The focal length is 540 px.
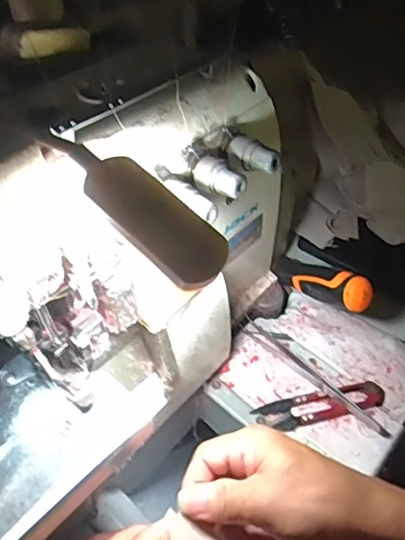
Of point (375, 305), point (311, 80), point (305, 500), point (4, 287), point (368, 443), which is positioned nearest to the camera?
point (4, 287)

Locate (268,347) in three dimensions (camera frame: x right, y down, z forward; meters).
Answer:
(0.057, 0.064, 0.471)

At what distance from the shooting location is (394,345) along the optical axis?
47.0 centimetres

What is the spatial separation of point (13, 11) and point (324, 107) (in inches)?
13.41

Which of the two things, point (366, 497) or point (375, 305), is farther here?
point (375, 305)

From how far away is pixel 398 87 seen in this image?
0.628 m

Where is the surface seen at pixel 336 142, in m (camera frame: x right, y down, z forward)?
(0.146, -0.139, 0.566)

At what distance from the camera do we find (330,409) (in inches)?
17.22

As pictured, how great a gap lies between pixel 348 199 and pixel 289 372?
0.685 feet

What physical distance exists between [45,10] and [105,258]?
351 millimetres

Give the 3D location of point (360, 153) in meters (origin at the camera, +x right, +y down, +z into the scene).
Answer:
(0.173, -0.127, 0.571)

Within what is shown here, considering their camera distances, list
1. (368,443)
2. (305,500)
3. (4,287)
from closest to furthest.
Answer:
(4,287) → (305,500) → (368,443)

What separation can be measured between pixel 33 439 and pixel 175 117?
0.199m

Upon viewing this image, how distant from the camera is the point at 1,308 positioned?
10.68 inches

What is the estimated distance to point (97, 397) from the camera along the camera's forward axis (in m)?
0.324

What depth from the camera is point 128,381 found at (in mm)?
373

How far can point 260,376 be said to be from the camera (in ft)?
1.492

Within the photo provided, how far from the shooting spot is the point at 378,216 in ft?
1.832

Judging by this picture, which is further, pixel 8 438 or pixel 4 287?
pixel 8 438

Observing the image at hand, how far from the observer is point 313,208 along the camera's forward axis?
0.570 metres

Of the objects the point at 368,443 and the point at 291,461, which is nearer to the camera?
the point at 291,461

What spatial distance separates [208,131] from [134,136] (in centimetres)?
5.8

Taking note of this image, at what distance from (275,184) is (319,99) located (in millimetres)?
191
